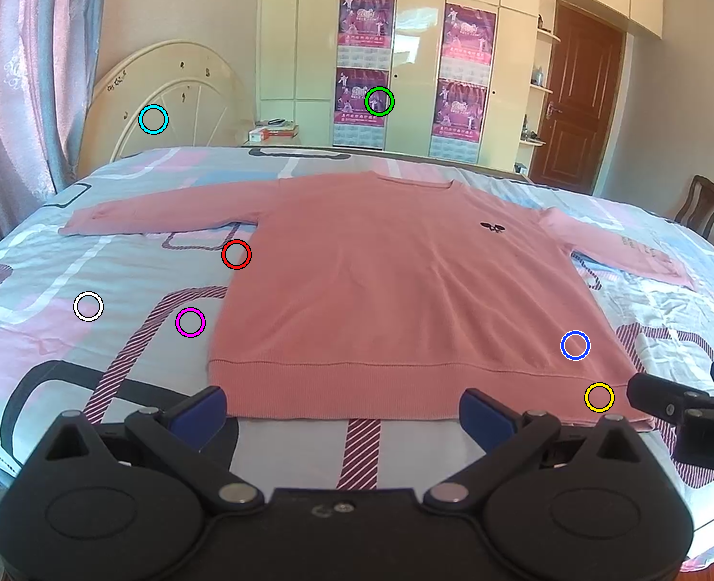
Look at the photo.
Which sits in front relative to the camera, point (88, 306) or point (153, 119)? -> point (88, 306)
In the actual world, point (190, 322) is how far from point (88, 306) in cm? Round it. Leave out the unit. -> 14
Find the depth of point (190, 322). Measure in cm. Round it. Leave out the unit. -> 34
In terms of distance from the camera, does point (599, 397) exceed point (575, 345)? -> No.
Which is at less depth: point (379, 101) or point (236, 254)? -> point (236, 254)
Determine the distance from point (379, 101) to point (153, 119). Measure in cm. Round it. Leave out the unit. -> 183
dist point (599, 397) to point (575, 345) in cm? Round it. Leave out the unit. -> 7
